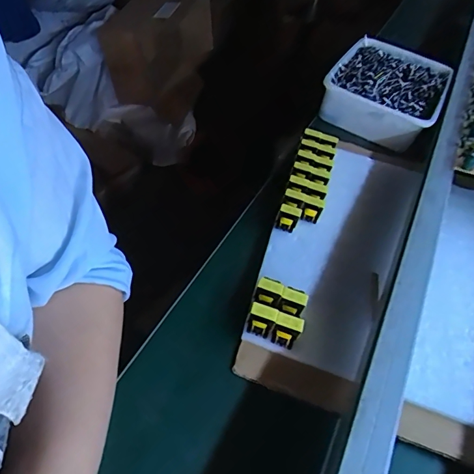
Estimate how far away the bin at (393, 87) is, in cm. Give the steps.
Opposite edges: (327, 74), (438, 117)
Actual size ~ 17.7 cm
Apparent size = sqrt((438 - 327)**2 + (117 - 74)**2) = 119 px
Focal length ~ 410 px
Depth = focal length * actual size / apparent size = 410 * 17.7 / 119 = 61.0 cm
